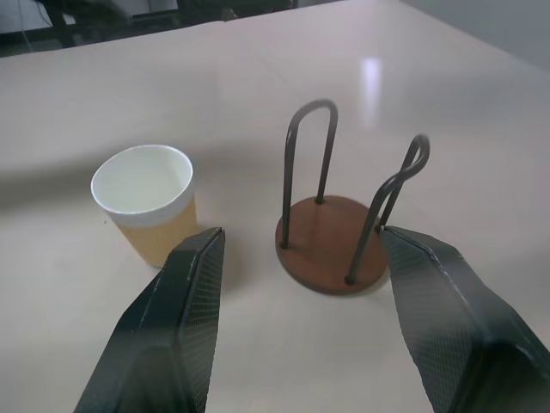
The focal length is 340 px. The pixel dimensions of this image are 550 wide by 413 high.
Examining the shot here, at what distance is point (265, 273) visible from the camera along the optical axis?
286 mm

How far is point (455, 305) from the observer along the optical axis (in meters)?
0.065

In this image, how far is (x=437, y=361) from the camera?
0.230 ft

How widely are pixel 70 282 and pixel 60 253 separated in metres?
0.035

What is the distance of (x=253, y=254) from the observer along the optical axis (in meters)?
0.299

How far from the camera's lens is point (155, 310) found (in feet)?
0.209

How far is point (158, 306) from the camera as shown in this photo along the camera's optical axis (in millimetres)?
64

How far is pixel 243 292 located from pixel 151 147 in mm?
137

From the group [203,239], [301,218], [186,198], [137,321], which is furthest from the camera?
[301,218]

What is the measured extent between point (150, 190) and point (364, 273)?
0.189 m

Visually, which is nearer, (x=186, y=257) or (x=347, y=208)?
(x=186, y=257)

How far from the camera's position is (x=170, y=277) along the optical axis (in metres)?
0.071

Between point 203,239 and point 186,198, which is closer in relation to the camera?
point 203,239

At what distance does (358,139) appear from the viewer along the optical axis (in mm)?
402

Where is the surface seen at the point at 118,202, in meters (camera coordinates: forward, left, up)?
(0.258, 0.116, 0.003)

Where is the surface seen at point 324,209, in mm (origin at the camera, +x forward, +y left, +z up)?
(325, -52, -3)

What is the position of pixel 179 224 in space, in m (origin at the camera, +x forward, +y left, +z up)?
(0.259, 0.070, -0.014)

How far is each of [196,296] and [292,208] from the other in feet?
0.852

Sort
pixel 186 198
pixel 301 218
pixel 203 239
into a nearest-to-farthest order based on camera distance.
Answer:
1. pixel 203 239
2. pixel 186 198
3. pixel 301 218

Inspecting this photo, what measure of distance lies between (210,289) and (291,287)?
0.205 metres

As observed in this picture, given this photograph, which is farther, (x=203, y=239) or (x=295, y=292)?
(x=295, y=292)

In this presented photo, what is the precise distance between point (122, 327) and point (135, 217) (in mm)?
187

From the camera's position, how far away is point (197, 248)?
80 mm
